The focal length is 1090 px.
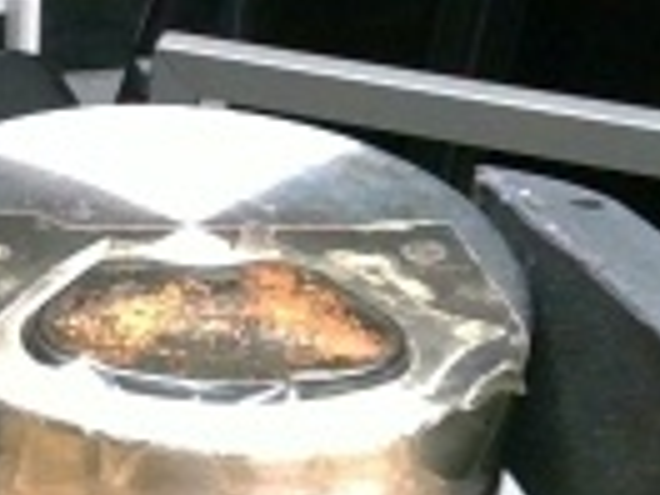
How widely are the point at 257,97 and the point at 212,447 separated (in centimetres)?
21.3

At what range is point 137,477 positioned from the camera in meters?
0.071

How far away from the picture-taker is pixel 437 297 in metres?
0.090

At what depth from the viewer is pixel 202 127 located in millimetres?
117

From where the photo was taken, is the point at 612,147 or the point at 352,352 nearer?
the point at 352,352

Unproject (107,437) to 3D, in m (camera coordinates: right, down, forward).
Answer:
(-0.014, 0.012, 0.070)

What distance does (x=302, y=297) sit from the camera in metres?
0.086

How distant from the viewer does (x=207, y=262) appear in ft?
0.288

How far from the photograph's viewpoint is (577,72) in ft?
4.767

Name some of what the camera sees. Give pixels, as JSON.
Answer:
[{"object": "glass jar", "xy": [177, 412]}]

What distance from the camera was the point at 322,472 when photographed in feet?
0.242

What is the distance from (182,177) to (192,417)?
1.31 inches

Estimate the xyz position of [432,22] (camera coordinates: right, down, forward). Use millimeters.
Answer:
(129, -303, 1519)

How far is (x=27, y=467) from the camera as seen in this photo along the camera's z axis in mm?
71

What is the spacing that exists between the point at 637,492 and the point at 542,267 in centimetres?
1.9
